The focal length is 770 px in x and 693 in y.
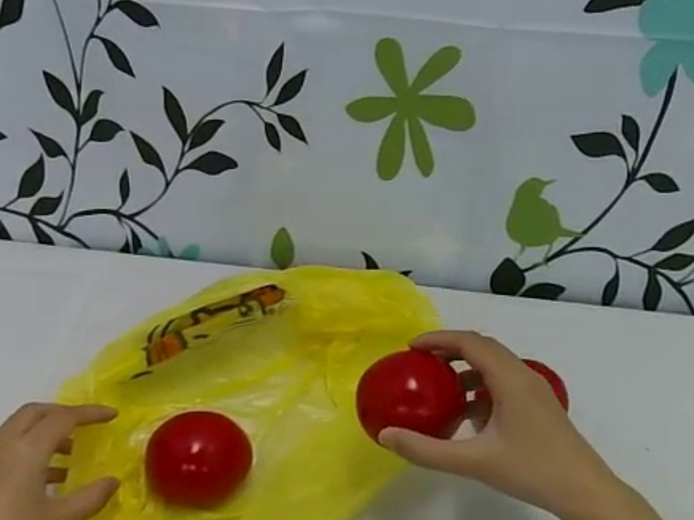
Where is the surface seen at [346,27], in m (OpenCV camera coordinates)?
(-0.001, -0.193, 0.568)

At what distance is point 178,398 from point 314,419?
102mm

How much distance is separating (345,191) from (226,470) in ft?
0.94

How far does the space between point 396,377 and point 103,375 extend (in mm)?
201

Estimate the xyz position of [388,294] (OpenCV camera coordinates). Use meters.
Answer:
(0.032, 0.029, 0.600)

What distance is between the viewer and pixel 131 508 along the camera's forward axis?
48.7cm

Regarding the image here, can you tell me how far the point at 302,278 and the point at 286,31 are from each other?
20.6cm

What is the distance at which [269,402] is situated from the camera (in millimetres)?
576

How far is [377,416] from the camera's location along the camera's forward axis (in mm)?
465

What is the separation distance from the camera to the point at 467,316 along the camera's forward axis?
74.9 cm

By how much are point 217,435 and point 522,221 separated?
336mm

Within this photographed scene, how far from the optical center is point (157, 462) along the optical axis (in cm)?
49.0

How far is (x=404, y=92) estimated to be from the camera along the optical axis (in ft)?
1.98

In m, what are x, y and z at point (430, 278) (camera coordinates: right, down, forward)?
(0.077, 0.019, 0.715)

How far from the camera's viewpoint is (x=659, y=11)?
551 mm

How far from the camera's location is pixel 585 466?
41.0 cm

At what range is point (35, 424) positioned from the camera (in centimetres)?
43.5
